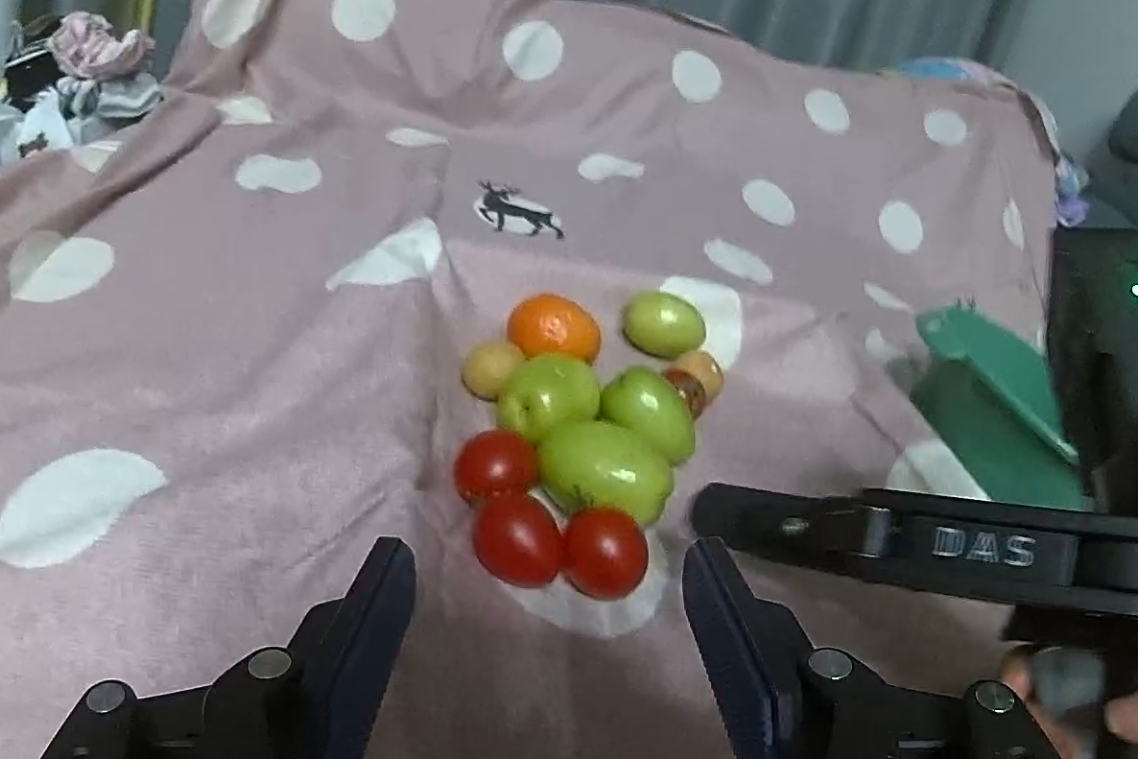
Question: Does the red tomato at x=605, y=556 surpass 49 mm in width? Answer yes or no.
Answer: no

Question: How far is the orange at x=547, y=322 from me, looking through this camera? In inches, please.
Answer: 10.3 in

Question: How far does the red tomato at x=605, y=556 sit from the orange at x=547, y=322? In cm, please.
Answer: 12.1 cm

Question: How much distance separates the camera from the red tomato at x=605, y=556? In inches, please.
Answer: 6.9 in

